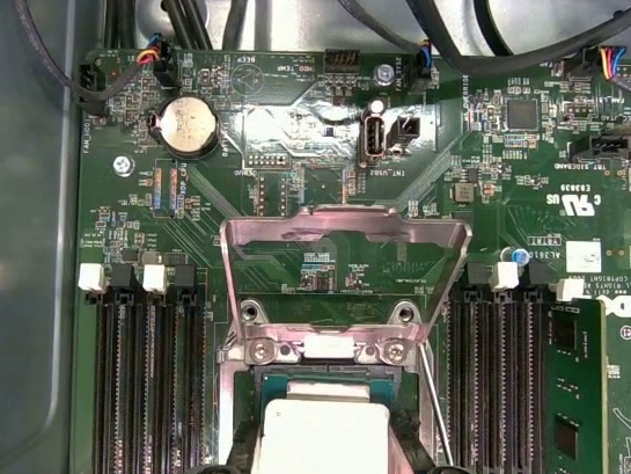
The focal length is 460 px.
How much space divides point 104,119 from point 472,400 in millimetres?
167

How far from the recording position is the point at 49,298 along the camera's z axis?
149 millimetres

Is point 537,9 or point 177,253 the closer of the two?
point 177,253

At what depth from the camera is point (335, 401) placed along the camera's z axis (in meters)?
0.15

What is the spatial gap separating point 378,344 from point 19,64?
0.14 m

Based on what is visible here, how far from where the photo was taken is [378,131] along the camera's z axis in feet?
0.53

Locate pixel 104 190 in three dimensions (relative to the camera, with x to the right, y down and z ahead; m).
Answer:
(-0.077, -0.017, 0.164)

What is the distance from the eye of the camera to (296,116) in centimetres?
17.0

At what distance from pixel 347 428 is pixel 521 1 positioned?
0.593 ft

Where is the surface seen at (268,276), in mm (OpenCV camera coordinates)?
(-17, 14, 165)

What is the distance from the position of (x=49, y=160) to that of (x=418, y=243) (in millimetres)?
131

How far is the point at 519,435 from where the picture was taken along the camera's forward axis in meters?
0.16

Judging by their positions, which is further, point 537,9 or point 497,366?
point 537,9

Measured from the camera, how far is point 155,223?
0.540 ft

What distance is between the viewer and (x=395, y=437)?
5.34 inches

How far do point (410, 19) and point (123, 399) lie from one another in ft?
0.60

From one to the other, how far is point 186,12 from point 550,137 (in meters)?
0.15

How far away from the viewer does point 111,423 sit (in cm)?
15.6

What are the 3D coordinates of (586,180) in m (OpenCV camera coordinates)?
(0.101, -0.021, 0.175)

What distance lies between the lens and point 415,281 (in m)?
0.17
